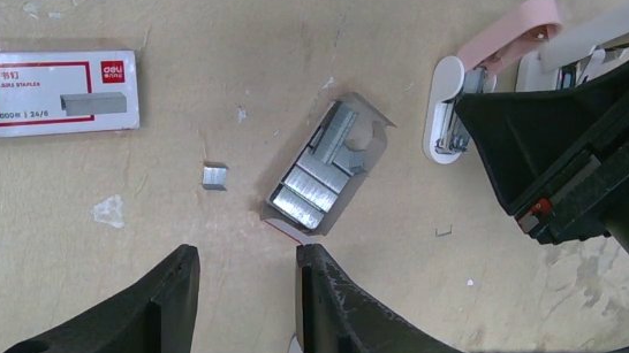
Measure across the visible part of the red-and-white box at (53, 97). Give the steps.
True size ≈ 3.5 cm
Opposite edges: (51, 52), (56, 132)
Size in the image = √((56 - 51)² + (132 - 52)²) = 80 px
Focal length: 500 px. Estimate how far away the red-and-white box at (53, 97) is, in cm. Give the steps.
Depth = focal length × true size / size in the image = 500 × 3.5 / 80 = 21.9 cm
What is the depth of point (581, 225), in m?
0.211
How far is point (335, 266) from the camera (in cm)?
12.3
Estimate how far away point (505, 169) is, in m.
0.251
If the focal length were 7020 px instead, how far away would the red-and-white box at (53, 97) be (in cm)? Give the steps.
Depth = focal length × true size / size in the image = 7020 × 3.5 / 80 = 307.1 cm
